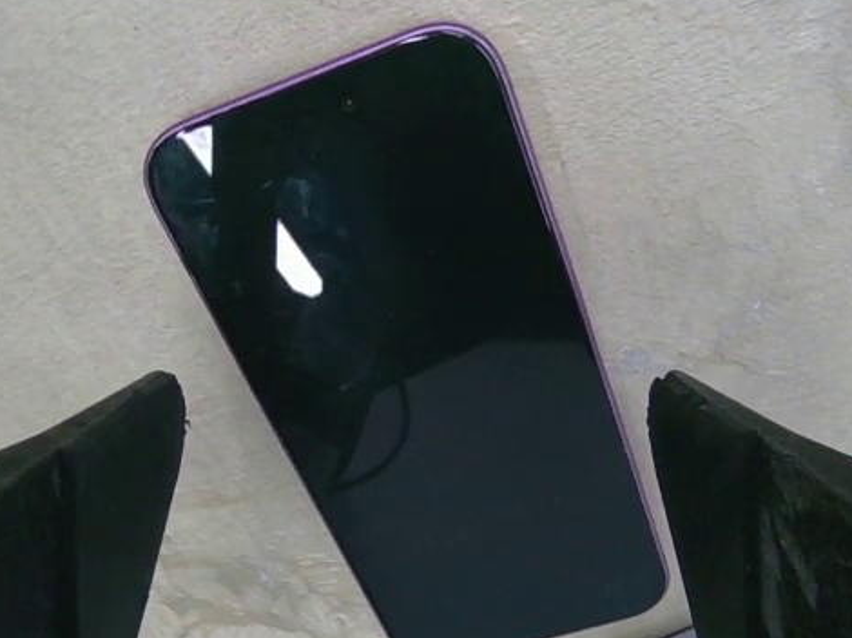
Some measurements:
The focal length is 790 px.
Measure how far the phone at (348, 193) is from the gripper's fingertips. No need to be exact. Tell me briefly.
Straight-line range from the fingertips to the phone at (348, 193): 4 centimeters.

